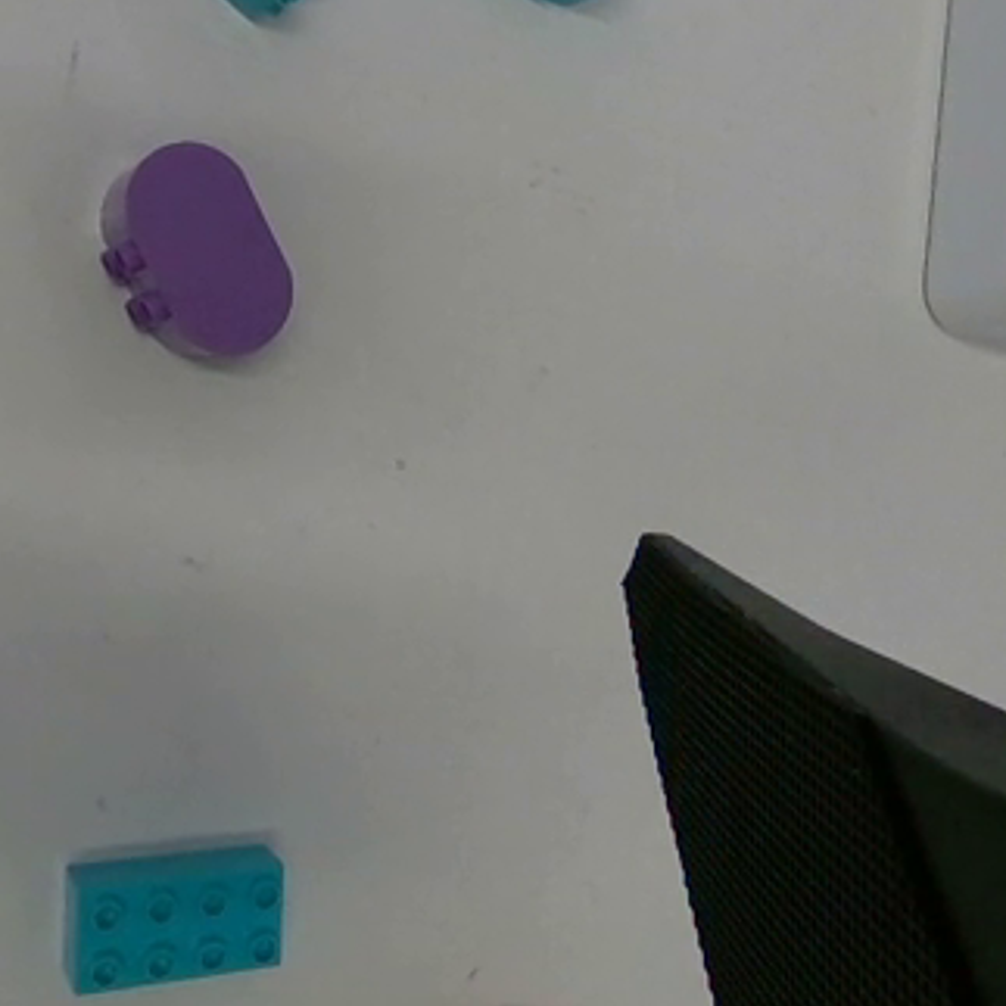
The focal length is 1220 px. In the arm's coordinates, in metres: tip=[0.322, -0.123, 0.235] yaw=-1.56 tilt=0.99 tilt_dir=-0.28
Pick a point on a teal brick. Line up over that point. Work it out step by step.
Teal brick: pixel (175, 917)
Spot straight below the gripper: (7, 492)
Error right in the picture ~ 0.048 m
Error up in the picture ~ -0.122 m
Picture right, in the arm's axes = (cos(yaw), sin(yaw)) = (cos(-1.56), sin(-1.56)) = (0.011, -1.000)
Picture up, in the arm's axes = (-sin(yaw), cos(yaw)) = (1.000, 0.011)
Move = error right * picture right + error up * picture up = 0.048 * (0.011, -1.000) + (-0.122) * (1.000, 0.011) = (-0.121, -0.049) m
Target = tip + move = (0.322, -0.123) + (-0.121, -0.049) = (0.201, -0.172) m
Distance to move = sqrt((-0.121)**2 + (-0.049)**2) = 0.131 m
Lined up before moving (within 0.02 m)? 0.131 >= 0.02, so no
